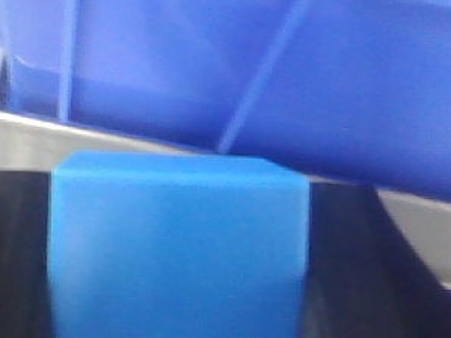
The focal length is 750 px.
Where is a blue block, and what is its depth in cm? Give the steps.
Pixel: (178, 254)
Opposite edges: (52, 293), (300, 301)
Apparent span = √((300 − 52)² + (301 − 293)²) = 248 px
True span ≈ 3.3 cm
Distance from the camera = focal length × true span ÷ apparent span = 750 × 3.3 ÷ 248 = 10.0 cm
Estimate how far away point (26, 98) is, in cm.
32.1
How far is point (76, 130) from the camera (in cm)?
31.2
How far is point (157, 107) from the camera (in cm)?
30.1
